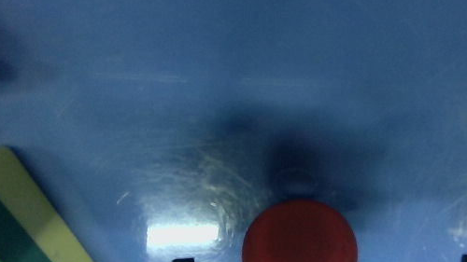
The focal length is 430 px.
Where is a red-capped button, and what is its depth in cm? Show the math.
Pixel: (300, 245)
Edge pixels: (243, 254), (357, 254)
Span in the image = 357 - 243 = 114 px
Real span ≈ 3.7 cm
Depth = focal length × real span / span in the image = 430 × 3.7 / 114 = 14.0 cm
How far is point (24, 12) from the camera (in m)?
0.118
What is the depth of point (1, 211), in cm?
14.1
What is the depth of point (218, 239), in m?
0.176
